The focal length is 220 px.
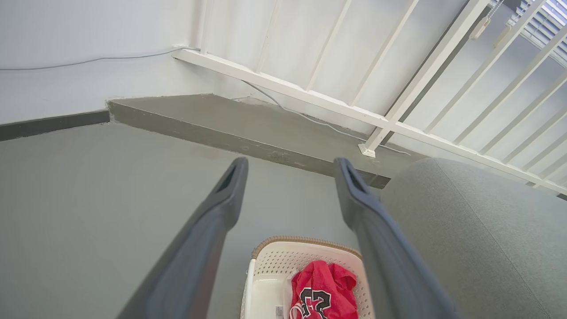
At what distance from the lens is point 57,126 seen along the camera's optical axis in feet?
1.96

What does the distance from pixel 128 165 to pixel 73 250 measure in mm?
251

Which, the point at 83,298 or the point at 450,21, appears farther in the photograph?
the point at 450,21

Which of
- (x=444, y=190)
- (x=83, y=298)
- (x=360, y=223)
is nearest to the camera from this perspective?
(x=360, y=223)

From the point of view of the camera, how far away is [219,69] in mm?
741

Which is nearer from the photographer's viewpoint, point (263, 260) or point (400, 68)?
point (263, 260)

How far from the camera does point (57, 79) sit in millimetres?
534

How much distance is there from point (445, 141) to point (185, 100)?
1.15 meters

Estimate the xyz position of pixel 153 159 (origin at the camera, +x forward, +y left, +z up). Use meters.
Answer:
(0.655, 0.387, -0.022)

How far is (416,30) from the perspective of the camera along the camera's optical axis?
86.4 cm

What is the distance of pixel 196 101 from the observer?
834 millimetres

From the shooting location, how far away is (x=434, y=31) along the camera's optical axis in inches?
34.06

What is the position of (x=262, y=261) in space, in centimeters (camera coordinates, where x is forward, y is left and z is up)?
(48.9, 4.2, -24.8)

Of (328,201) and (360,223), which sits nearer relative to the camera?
(360,223)

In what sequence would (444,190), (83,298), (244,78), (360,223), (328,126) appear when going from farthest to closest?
(328,126)
(244,78)
(444,190)
(83,298)
(360,223)

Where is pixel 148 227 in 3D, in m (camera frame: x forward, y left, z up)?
(0.509, 0.317, -0.180)

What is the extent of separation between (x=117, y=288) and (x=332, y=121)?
3.310 ft

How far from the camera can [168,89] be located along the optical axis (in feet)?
2.54

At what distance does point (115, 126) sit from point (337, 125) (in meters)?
0.93

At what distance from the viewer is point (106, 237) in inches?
18.30

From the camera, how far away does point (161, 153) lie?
682 mm

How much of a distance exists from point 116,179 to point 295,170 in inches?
22.28

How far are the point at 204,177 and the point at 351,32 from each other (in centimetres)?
80.0
